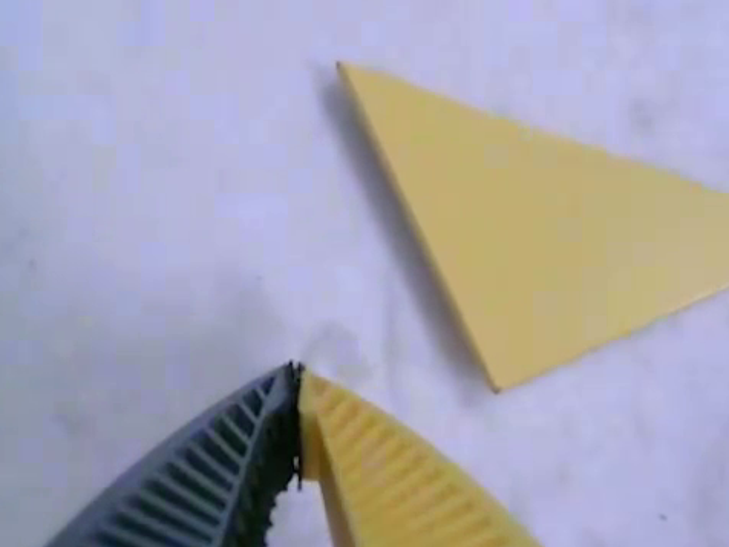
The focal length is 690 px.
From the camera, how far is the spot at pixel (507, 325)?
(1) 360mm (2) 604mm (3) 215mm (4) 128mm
4
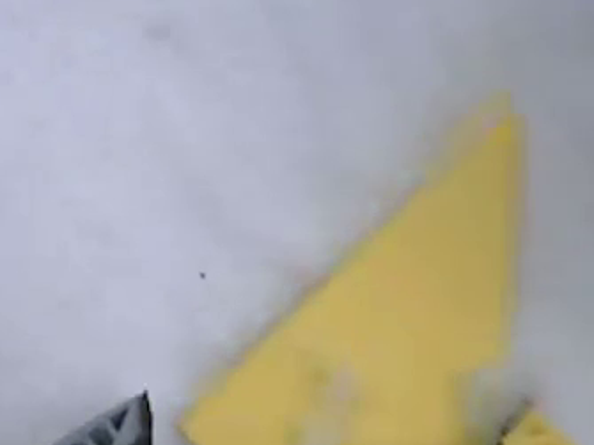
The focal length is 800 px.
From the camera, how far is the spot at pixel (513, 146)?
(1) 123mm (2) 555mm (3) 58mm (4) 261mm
1
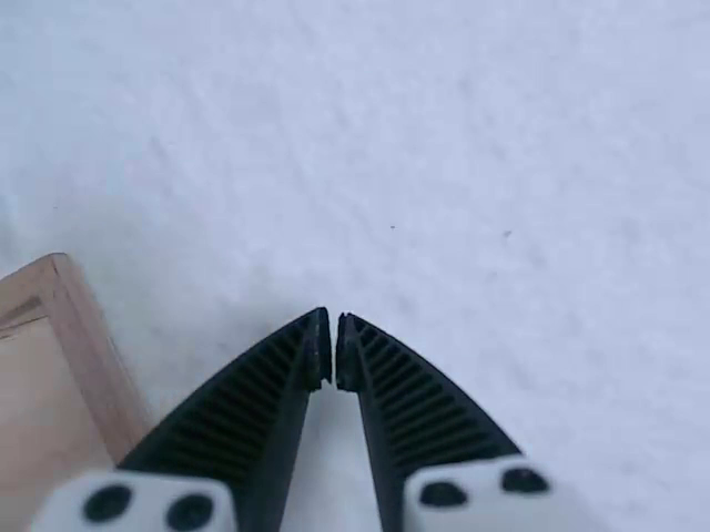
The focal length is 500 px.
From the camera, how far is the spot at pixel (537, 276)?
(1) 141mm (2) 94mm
1
